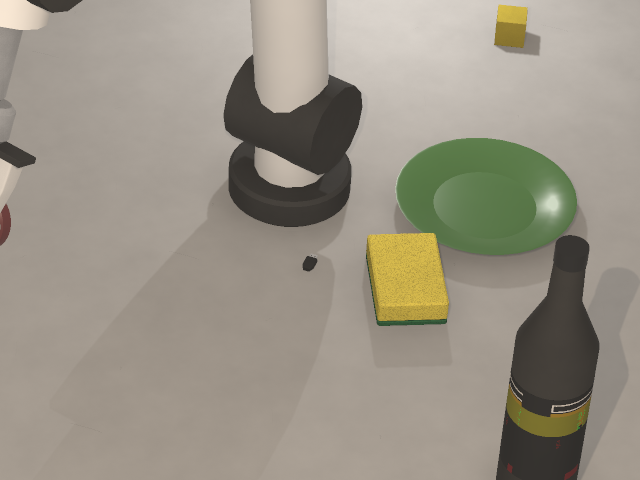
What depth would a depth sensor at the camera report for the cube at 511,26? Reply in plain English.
Somewhere near 2.81 meters.
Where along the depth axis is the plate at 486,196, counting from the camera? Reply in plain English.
I'd estimate 2.62 meters.
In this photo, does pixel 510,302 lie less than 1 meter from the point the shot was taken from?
no
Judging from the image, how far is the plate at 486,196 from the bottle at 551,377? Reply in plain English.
Looks like 0.49 meters.
